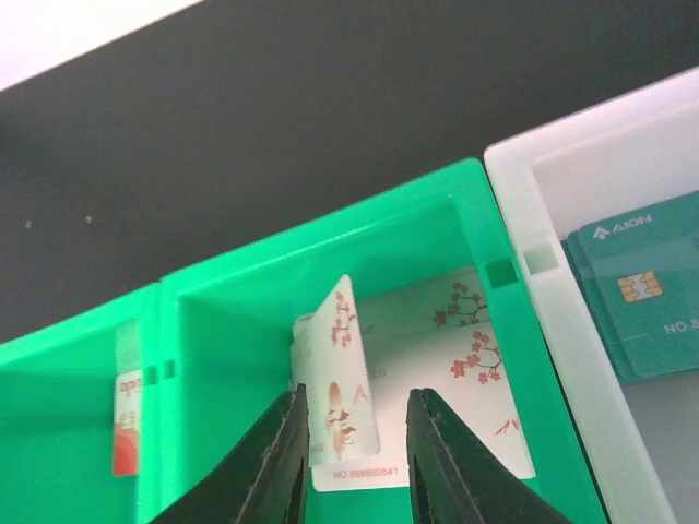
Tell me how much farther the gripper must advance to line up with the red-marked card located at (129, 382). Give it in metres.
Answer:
Roughly 0.113 metres.
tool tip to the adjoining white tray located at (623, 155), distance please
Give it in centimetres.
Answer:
Roughly 9.6 centimetres.
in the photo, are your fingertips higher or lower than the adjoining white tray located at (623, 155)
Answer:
Lower.
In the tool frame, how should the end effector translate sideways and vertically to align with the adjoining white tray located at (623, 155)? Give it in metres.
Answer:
Right by 0.071 metres, up by 0.048 metres.
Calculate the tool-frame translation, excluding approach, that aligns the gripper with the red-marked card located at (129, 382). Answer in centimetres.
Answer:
Left by 12.7 centimetres, down by 9.4 centimetres.
